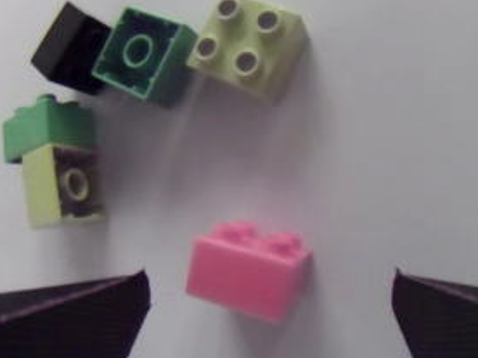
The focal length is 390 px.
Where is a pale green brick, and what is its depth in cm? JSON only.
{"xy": [250, 42], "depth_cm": 12.7}
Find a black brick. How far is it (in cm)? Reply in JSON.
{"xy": [66, 42], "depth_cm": 13.4}
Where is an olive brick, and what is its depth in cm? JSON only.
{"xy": [59, 184], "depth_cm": 13.8}
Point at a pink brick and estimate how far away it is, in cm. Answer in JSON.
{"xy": [250, 267], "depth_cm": 11.2}
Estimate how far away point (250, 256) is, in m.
0.112
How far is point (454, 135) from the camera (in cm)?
12.6
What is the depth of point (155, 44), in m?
0.136
